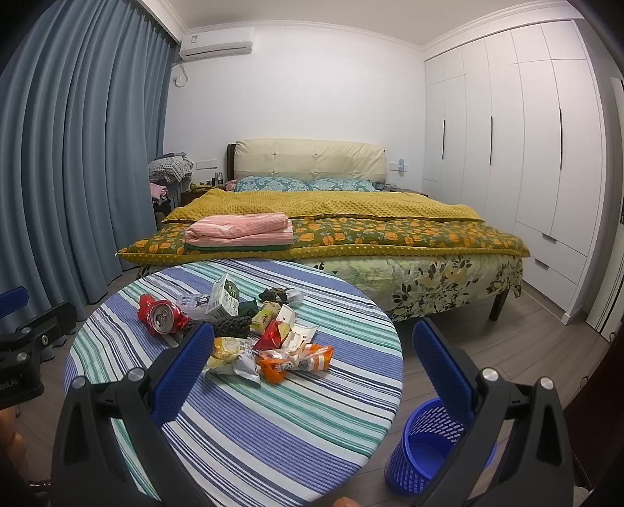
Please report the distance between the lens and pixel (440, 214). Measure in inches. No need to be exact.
50 in

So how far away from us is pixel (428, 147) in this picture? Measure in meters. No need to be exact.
2.61 m

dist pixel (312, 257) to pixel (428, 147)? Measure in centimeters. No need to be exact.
277 cm

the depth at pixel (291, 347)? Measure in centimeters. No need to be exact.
37 cm

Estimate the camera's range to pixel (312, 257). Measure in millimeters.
779 mm

